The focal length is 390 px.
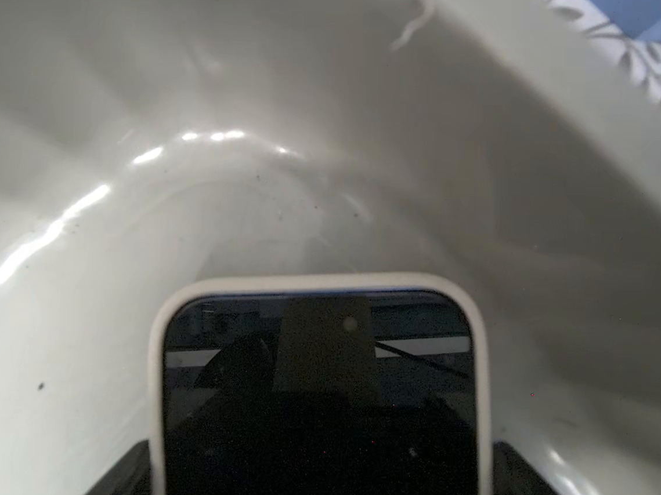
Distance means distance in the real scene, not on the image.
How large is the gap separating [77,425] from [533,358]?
0.373 feet

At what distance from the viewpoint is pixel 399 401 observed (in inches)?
3.21

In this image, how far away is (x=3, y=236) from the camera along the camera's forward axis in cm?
9.6

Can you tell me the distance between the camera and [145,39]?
7.7cm

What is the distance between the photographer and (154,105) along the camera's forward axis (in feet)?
0.299

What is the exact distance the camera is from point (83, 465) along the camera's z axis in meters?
0.098

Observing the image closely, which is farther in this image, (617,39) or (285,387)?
(617,39)

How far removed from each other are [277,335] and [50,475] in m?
0.071

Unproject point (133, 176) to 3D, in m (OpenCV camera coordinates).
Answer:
(-0.049, -0.016, 0.096)

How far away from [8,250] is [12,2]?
0.058 m

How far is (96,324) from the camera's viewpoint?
0.098 meters

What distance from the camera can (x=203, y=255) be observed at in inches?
3.84

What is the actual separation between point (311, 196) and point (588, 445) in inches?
3.39

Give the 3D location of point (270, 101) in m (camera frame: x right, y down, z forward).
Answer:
(-0.014, -0.031, 0.089)

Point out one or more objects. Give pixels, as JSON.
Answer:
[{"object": "cream-cased phone", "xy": [321, 441]}]

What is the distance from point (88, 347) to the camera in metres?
0.098
